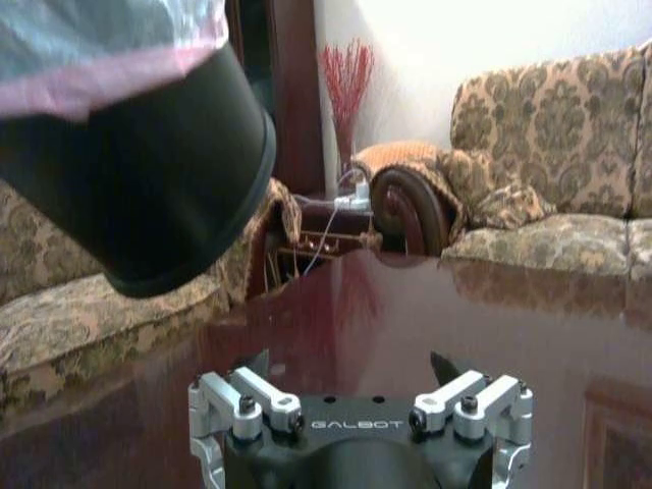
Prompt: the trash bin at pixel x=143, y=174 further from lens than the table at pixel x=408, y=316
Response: No.

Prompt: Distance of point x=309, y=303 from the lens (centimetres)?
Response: 63.7 centimetres.

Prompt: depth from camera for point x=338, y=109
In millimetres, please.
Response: 2351 millimetres.

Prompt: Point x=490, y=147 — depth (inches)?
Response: 63.7 inches.

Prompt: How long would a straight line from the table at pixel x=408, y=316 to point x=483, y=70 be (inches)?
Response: 70.5 inches.

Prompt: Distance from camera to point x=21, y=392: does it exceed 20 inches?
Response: Yes.

